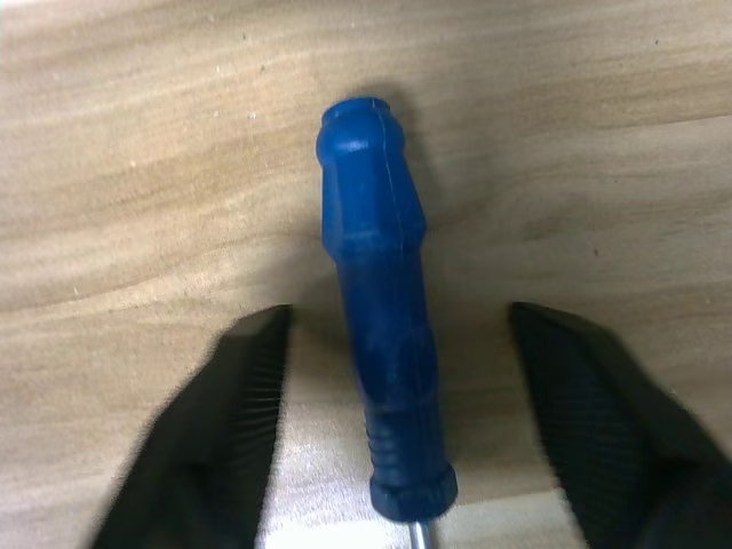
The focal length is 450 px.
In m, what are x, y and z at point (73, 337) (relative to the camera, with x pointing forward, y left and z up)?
(0.111, 0.072, -0.015)

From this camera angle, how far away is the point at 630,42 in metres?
0.103

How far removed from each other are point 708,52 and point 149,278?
0.462ft

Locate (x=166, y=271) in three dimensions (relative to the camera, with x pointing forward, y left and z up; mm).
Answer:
(109, 48, 1)

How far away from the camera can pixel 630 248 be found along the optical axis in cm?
10.2

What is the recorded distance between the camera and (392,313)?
90mm

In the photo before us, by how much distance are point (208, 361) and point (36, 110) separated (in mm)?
88

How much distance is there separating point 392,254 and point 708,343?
2.94 inches

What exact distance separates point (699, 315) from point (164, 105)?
5.30 inches

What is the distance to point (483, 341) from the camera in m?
0.103

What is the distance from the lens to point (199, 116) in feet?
0.359

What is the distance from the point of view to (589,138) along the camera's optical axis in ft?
0.338

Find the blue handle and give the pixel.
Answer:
(382, 343)

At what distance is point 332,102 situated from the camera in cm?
10.7

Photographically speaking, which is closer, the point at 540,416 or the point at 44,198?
the point at 540,416

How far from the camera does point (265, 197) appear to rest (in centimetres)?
10.8

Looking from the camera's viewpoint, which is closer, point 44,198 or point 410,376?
point 410,376
